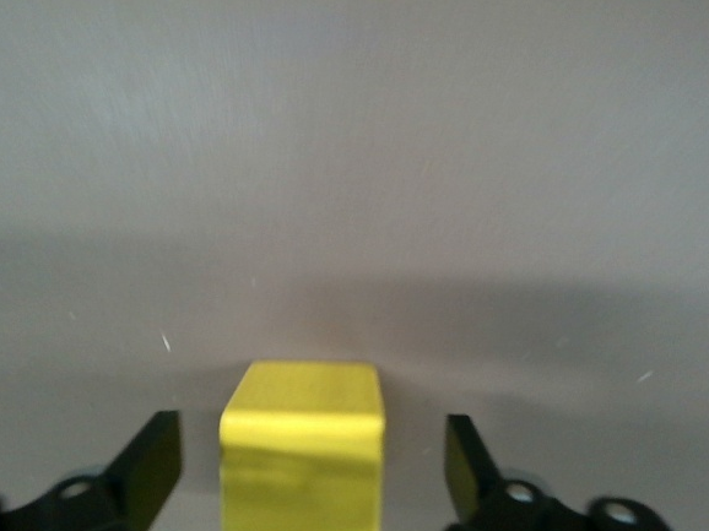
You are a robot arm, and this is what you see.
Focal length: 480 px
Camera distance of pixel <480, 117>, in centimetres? I'd estimate 17.8 cm.
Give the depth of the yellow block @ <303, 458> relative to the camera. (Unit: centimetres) 13.9 cm, roughly.
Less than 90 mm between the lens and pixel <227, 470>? no
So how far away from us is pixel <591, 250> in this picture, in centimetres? 18.5 cm or so.
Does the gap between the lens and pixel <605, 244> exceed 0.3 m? no
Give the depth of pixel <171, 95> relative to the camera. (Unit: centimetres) Approximately 17.8 cm.
